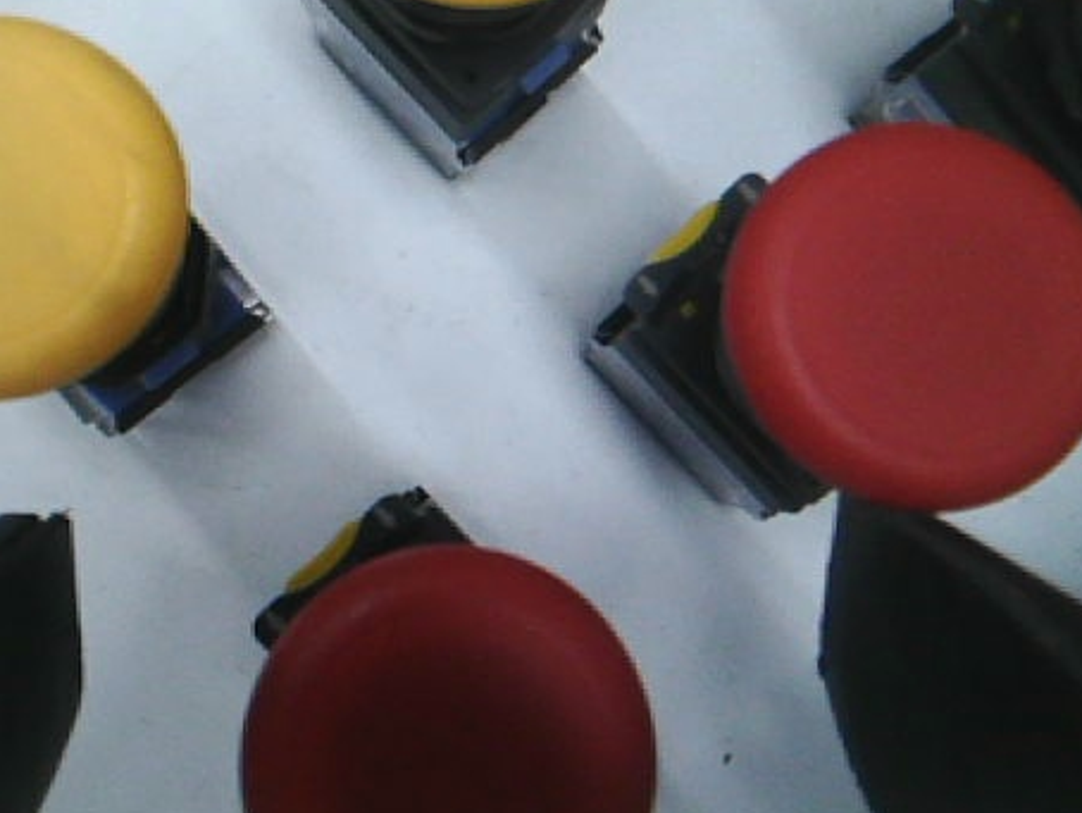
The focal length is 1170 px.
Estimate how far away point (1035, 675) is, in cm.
8.2
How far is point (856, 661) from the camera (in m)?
0.11
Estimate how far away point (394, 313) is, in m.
0.19
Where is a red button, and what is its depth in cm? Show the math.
Location: (451, 747)
Opposite edges: (244, 733), (654, 733)
Size in pixels = 654 - 244 = 410 px
Real size ≈ 3.8 cm
Depth = focal length · real size / size in pixels = 1170 · 3.8 / 410 = 10.8 cm
